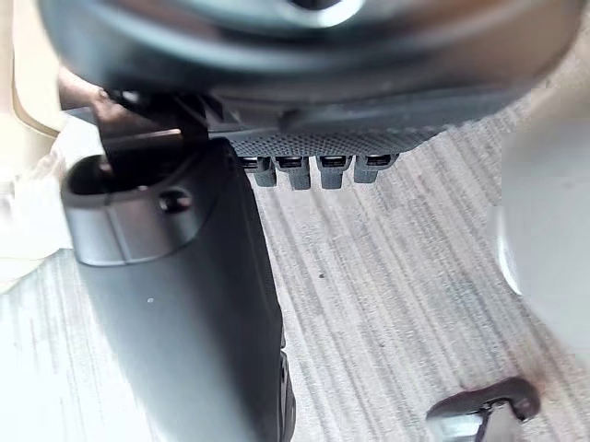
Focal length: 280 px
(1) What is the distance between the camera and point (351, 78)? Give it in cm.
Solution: 5
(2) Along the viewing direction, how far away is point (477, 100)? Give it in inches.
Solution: 2
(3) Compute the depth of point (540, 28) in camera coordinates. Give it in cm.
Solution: 5
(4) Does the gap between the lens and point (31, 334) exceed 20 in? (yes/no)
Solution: yes
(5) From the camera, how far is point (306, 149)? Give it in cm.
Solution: 9
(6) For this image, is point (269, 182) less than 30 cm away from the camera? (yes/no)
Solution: yes
